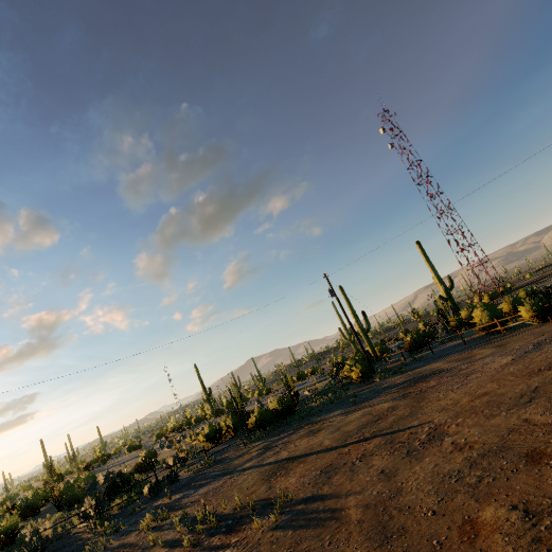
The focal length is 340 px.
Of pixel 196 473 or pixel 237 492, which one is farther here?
pixel 196 473

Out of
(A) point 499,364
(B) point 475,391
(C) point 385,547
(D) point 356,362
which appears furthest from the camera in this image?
(D) point 356,362

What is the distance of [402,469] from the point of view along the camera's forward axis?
704 centimetres

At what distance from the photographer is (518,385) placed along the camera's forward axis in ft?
29.8

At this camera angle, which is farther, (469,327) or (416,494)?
(469,327)

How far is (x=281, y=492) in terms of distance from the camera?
8799mm

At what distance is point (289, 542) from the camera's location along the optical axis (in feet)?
19.5

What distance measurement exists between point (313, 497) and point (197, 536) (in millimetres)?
3340

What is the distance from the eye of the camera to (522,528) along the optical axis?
13.0 feet

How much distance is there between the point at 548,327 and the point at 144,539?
737 inches

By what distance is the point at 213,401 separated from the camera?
62.6 meters

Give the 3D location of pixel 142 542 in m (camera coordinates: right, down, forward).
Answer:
(-3.96, 7.96, 9.37)

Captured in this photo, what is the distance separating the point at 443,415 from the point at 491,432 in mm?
2382

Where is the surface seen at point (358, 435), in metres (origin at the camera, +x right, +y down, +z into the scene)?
(2.75, 5.44, 11.01)

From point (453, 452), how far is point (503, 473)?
1495 mm

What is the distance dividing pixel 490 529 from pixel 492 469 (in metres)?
1.59

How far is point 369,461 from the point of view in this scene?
8.34 meters

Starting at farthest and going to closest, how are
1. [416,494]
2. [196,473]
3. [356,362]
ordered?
[356,362] > [196,473] > [416,494]

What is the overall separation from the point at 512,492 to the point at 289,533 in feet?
13.2

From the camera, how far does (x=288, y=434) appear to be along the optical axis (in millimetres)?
16476

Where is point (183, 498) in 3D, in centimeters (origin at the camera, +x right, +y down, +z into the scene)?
(-361, 875, 1249)

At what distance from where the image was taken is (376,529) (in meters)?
5.28

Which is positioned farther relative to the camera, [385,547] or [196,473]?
[196,473]
